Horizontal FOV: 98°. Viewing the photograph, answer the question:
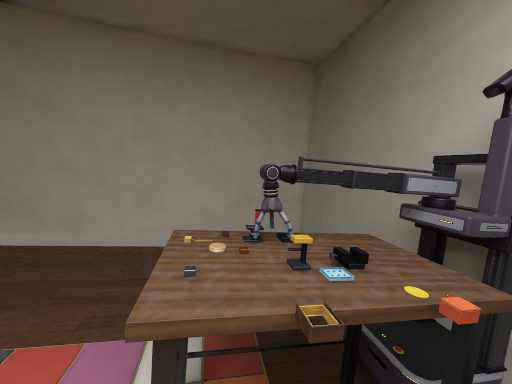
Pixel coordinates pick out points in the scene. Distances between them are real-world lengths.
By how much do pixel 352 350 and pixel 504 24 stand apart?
1979mm

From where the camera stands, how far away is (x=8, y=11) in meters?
2.624

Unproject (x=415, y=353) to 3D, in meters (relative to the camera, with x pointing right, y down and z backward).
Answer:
(0.815, 0.826, -1.137)

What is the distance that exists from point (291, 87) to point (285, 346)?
3.353m

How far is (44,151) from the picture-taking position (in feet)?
9.393

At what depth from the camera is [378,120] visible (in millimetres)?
2137

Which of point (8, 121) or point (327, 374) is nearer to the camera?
point (327, 374)

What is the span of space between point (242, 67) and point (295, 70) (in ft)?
2.702

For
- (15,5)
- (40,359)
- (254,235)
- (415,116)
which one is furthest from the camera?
(15,5)

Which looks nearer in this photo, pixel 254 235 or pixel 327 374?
pixel 254 235

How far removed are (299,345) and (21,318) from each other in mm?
1812

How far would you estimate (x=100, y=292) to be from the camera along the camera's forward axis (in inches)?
72.04

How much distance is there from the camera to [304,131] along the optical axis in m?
3.565

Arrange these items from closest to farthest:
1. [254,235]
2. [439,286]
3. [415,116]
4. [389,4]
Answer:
[439,286], [254,235], [415,116], [389,4]

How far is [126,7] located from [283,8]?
1769mm

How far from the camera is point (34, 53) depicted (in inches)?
107.17

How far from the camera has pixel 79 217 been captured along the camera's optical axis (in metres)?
3.037

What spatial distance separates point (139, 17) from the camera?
2670mm

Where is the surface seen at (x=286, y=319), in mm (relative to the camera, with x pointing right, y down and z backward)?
(65, 270, -472)

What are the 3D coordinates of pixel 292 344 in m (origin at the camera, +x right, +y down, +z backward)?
(0.187, 0.782, -1.140)

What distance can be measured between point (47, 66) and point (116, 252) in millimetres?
2467

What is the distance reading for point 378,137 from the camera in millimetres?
2124

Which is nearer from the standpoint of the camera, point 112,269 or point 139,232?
point 112,269
